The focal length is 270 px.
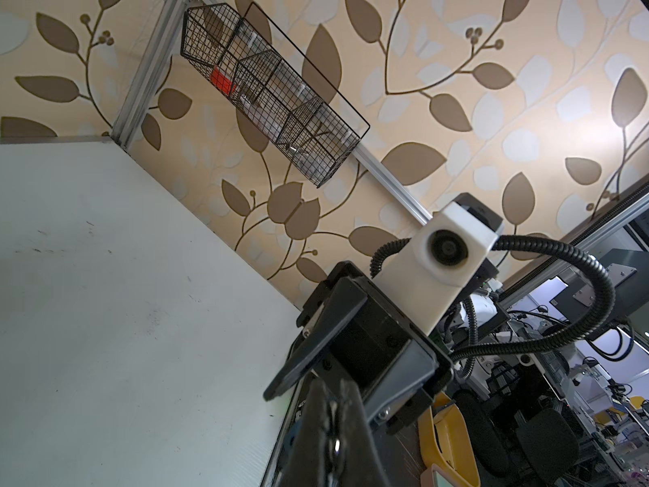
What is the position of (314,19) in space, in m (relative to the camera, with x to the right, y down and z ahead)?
(-0.020, -0.461, 0.598)

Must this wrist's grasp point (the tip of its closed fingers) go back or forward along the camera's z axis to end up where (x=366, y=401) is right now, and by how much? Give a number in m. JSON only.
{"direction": "forward", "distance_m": 0.033}

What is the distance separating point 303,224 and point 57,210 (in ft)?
1.61

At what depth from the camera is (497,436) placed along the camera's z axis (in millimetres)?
1151

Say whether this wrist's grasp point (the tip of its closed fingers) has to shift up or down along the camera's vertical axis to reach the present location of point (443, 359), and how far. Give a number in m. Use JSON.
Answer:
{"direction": "down", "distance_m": 0.020}

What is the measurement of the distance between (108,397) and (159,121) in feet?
2.12

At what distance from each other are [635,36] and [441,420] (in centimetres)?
98.0

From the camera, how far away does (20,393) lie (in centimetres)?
33.4

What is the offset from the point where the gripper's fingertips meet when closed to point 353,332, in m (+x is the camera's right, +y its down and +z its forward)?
(0.016, 0.005, 0.087)

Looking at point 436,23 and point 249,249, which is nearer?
point 436,23

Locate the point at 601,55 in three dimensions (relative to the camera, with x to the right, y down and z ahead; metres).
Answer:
(0.547, -0.345, 0.508)

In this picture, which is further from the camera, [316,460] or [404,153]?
[404,153]

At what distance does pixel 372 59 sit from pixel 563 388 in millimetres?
803

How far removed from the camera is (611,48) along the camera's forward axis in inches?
19.74

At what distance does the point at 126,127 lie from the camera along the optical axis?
0.74 meters

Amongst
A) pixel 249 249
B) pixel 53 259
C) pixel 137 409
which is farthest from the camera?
pixel 249 249

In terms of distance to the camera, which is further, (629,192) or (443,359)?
(629,192)

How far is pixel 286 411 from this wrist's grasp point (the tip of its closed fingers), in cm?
52.0

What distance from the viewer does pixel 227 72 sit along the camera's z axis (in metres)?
0.56

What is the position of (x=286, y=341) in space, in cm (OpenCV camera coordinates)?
(-8.9, 22.1, 66.1)

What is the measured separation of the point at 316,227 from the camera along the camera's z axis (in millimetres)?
757

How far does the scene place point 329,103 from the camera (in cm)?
63.0

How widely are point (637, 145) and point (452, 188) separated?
36.7cm

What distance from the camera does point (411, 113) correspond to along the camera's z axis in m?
0.61

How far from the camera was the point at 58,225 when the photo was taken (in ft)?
1.61

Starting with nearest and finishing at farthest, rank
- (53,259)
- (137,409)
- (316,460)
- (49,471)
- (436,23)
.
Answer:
1. (316,460)
2. (49,471)
3. (137,409)
4. (53,259)
5. (436,23)

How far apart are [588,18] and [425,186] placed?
407 millimetres
